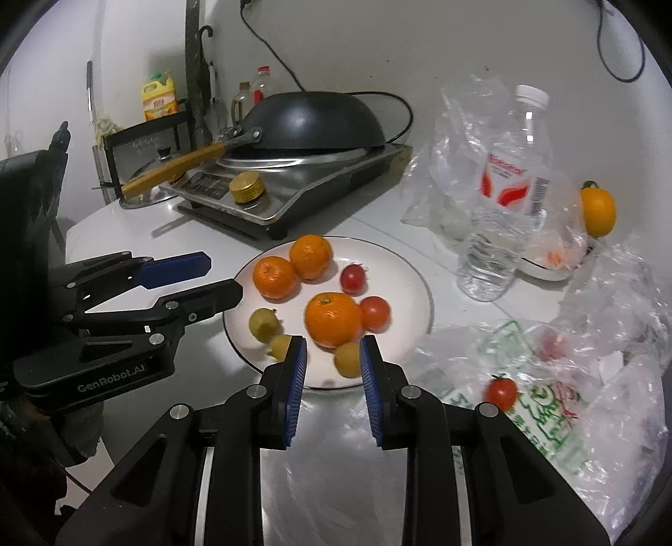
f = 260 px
### Check whether the width of the orange located at (332, 317) is under 3 inches.
A: Yes
B: No
A

### Guess how far the cherry tomato located at (374, 308) is from the lens.
A: 17 inches
B: 8 inches
C: 12 inches
D: 5 inches
B

### Depth of the orange located at (332, 317) from the viewer?
A: 7 inches
B: 25 inches
C: 4 inches
D: 13 inches
A

